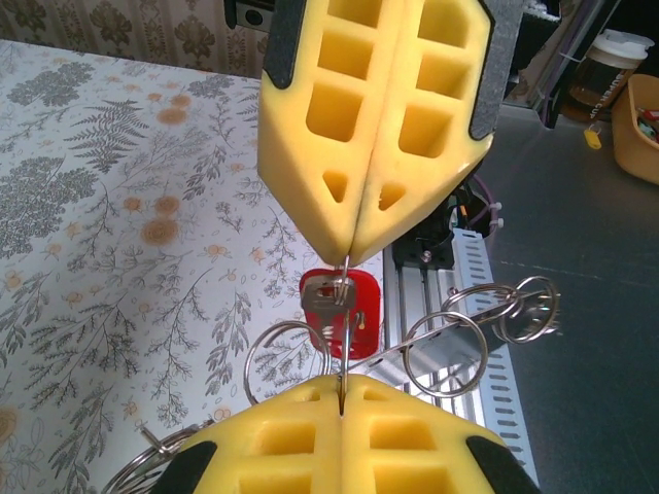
Looking at this photo, is the point at <76, 281> farther from the camera than the point at <607, 220>?
A) Yes
B) No
B)
Looking at this photo, is the point at <552, 30> farther from the camera than the point at <636, 460>?
A) No
B) Yes
A)
Looking at this photo, is the point at <573, 62> farther from the camera than the point at <234, 258>?
A) Yes
B) No
A)
How far is the point at <133, 151> from me, looking through this camera?
A) 20.6 inches
B) 167.4 inches
C) 83.2 inches
D) 41.4 inches
A)
